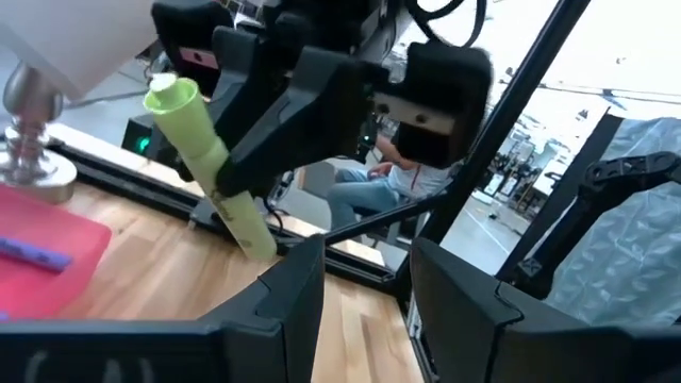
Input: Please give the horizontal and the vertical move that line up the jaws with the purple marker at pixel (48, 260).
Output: Just 34.6 centimetres left and 14.8 centimetres down.
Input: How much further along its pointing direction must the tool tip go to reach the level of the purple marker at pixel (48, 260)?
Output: 24.2 centimetres forward.
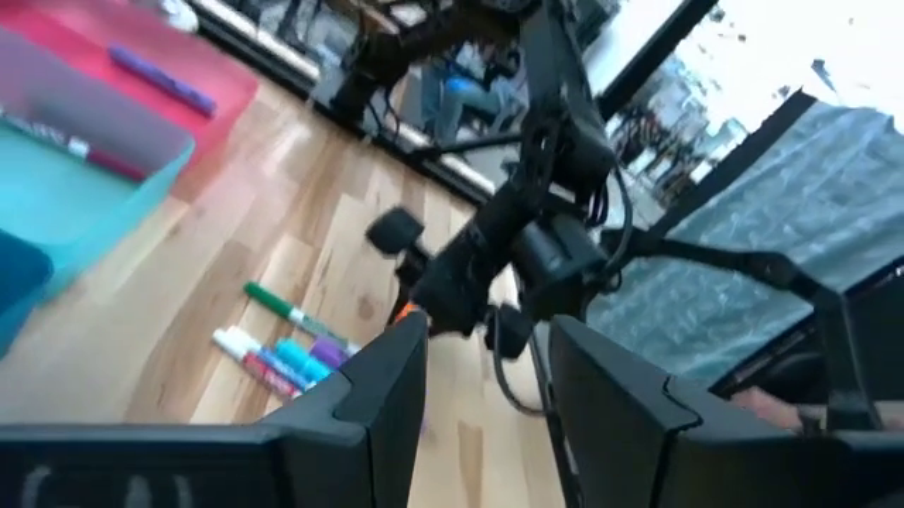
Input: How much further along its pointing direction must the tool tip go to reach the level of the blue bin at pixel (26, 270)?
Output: 13.9 centimetres forward.
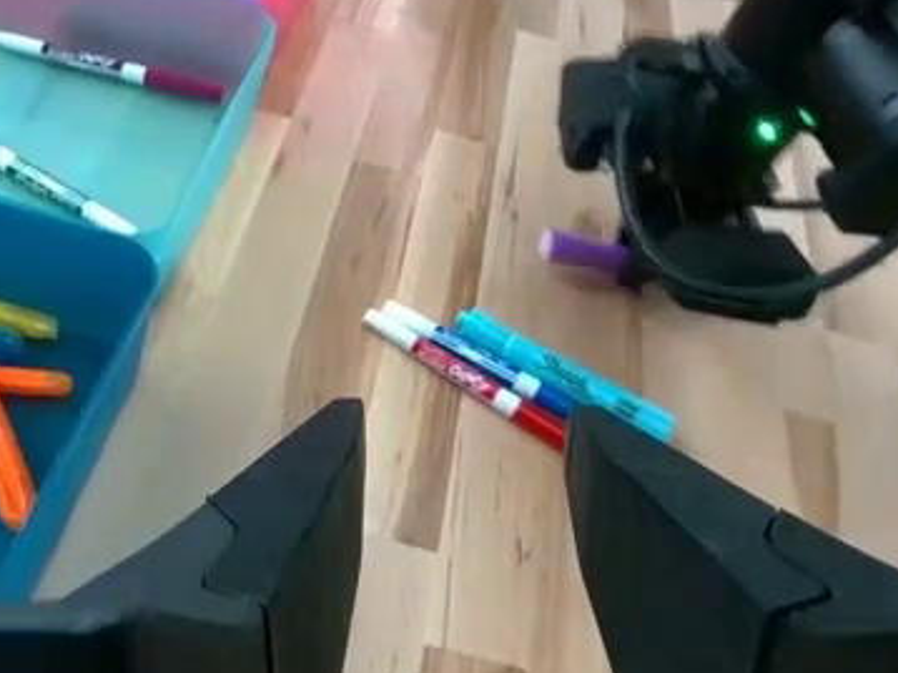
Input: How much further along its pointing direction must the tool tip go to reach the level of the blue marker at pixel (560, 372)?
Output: 28.2 centimetres forward.
